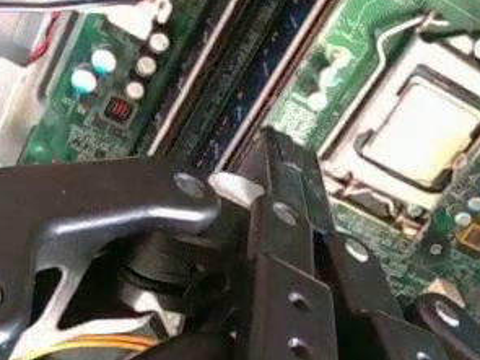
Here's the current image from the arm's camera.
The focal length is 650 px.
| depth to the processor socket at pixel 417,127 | 0.22m |
